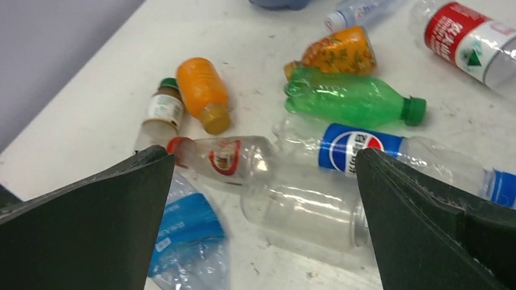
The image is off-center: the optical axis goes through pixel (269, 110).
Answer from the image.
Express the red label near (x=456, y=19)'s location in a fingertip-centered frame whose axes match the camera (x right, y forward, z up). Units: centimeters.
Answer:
(21.3, 22.7, 12.0)
